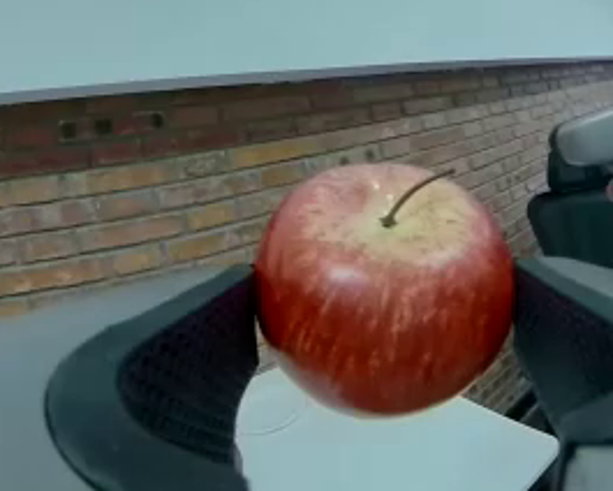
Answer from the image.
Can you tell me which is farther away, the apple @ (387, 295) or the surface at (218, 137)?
the surface at (218, 137)
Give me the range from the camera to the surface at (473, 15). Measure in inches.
35.3in
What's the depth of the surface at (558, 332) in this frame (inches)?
2.6in
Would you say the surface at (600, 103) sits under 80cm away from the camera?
no
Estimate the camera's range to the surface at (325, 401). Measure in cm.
9.2cm
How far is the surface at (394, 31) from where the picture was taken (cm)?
78.7cm
